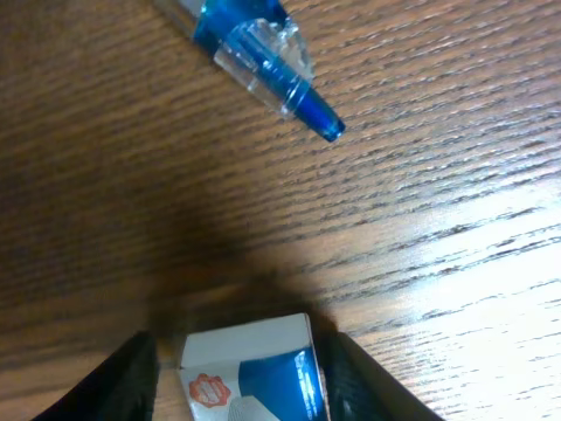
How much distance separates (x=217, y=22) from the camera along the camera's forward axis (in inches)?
2.65

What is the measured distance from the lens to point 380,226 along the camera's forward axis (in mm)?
90

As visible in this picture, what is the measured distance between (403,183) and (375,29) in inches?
1.28

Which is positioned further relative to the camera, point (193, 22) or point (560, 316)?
point (560, 316)

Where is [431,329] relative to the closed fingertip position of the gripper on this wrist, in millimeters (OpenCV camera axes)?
(47, -5, 4)

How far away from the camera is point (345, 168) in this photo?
86 millimetres

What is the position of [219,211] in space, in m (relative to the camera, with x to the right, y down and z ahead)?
(-0.014, 0.000, 0.087)

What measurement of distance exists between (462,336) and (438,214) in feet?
0.109

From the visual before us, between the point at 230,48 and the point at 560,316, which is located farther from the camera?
the point at 560,316

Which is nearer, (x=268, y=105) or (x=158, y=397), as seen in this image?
(x=268, y=105)

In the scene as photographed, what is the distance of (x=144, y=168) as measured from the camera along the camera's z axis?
83 mm

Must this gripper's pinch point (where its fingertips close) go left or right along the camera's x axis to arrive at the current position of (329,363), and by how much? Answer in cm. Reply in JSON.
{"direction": "right", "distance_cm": 2.1}

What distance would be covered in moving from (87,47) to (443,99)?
76 mm

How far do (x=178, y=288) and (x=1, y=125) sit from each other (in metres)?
0.055

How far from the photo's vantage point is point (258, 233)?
89 millimetres

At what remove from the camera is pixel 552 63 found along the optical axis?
0.269 ft

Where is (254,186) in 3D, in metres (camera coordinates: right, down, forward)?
(-0.006, -0.005, 0.086)

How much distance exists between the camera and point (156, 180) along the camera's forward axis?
8.4 centimetres

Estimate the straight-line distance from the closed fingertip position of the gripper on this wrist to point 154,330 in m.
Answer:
0.023

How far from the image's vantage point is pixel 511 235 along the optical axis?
9.2 cm

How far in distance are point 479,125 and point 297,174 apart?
0.131ft

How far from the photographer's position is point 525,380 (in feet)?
0.340

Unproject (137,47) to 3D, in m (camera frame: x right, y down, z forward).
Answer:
(-0.030, -0.034, 0.076)
